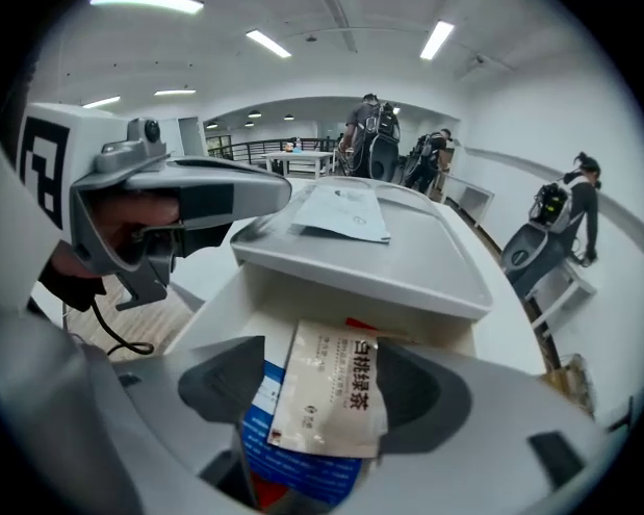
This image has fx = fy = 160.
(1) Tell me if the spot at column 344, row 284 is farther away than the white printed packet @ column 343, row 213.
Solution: no
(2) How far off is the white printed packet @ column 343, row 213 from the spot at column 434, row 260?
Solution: The estimated distance from the white printed packet @ column 343, row 213 to the spot at column 434, row 260 is 8.1 centimetres.
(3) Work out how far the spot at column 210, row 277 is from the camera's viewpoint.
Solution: The camera is separated from the spot at column 210, row 277 by 18.6 centimetres.
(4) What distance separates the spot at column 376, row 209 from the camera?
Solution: Relative to the camera, the spot at column 376, row 209 sits at a depth of 14.3 centimetres.
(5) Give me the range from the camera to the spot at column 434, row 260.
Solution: The spot at column 434, row 260 has a depth from the camera of 10.0 centimetres.
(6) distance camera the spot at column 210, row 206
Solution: The scene depth at the spot at column 210, row 206 is 7.6 centimetres.
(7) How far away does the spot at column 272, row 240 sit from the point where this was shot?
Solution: The distance from the camera to the spot at column 272, row 240 is 10.6 centimetres.
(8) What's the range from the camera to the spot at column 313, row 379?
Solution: Relative to the camera, the spot at column 313, row 379 sits at a depth of 8.9 centimetres.
